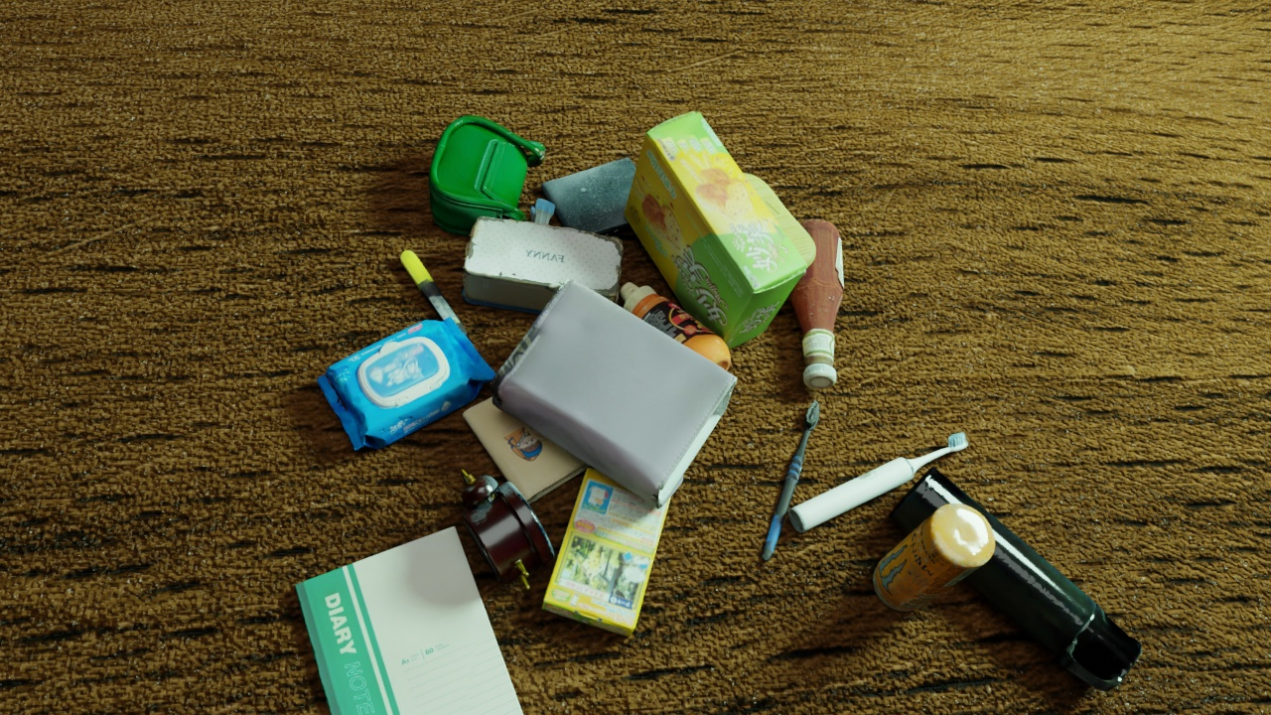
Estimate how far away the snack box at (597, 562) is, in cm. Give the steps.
Edge pixels: (627, 490), (585, 623)
Physical span across the line of sight ≈ 13.1 cm
Apparent span = √((627 − 585)² + (623 − 490)²) = 139 px
Focal length ≈ 910 px
Distance = focal length × physical span / apparent span = 910 × 13.1 / 139 = 85.8 cm
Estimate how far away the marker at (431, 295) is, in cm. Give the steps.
Edge pixels: (408, 250), (464, 333)
Physical span across the line of sight ≈ 10.9 cm
Apparent span = √((464 − 408)² + (333 − 250)²) = 100 px
Distance = focal length × physical span / apparent span = 910 × 10.9 / 100 = 99.2 cm
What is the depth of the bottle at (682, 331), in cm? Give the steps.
Edge pixels: (621, 287), (731, 358)
Physical span across the line of sight ≈ 14.0 cm
Apparent span = √((731 − 621)² + (358 − 287)²) = 131 px
Distance = focal length × physical span / apparent span = 910 × 14.0 / 131 = 97.3 cm
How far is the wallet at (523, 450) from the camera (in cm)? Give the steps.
Edge pixels: (463, 412), (564, 483)
Physical span across the line of sight ≈ 12.3 cm
Apparent span = √((564 − 463)² + (483 − 412)²) = 123 px
Distance = focal length × physical span / apparent span = 910 × 12.3 / 123 = 91.0 cm
